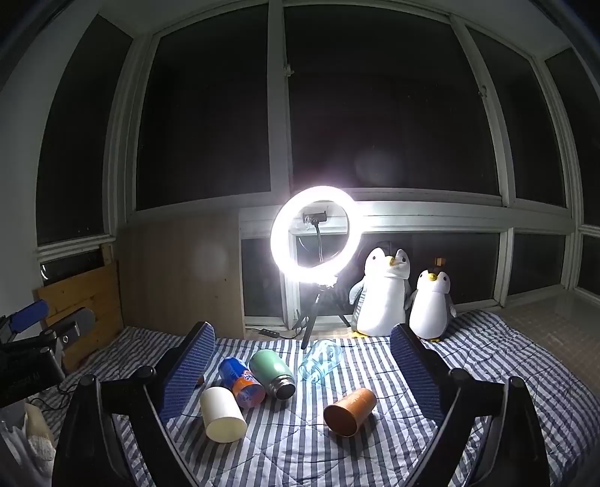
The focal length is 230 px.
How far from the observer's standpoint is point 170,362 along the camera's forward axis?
7.7 centimetres

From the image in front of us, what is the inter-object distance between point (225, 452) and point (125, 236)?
2.883 feet

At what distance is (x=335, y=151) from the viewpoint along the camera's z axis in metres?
0.731

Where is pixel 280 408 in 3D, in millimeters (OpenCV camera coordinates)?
(-41, 314, 416)

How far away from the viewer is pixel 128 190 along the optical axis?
2.502 feet

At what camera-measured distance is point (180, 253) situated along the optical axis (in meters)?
0.731

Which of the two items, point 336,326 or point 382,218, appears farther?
point 336,326

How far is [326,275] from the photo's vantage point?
679mm

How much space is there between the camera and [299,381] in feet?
1.657

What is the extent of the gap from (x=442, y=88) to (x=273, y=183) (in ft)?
2.768

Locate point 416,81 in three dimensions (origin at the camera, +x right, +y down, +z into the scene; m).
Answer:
(0.477, -0.732, 0.641)

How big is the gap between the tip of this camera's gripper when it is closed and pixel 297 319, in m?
0.706

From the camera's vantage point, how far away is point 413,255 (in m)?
0.778

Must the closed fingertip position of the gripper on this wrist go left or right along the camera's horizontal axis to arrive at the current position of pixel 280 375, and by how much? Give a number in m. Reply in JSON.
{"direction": "left", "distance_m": 0.043}

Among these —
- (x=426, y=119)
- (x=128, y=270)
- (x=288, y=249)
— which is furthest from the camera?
(x=128, y=270)

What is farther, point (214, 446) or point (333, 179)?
point (333, 179)

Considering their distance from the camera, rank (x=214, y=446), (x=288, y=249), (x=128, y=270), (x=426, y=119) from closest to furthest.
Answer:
1. (x=214, y=446)
2. (x=288, y=249)
3. (x=426, y=119)
4. (x=128, y=270)

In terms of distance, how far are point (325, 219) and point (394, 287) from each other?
29.9 centimetres

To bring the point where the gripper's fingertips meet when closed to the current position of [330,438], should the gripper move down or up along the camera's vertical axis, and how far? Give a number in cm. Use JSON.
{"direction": "down", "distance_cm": 29.0}

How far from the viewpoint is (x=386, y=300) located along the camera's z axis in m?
0.670

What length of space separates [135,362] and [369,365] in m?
0.681

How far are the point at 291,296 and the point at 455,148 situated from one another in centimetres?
86.9

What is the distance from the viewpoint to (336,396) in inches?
17.45

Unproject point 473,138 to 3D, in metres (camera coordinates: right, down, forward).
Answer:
(0.729, -0.510, 0.664)

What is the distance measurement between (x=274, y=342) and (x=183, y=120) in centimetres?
90.3

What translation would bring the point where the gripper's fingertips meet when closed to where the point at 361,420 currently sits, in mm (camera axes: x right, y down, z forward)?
(105, 242, 192)

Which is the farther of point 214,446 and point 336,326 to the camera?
point 336,326
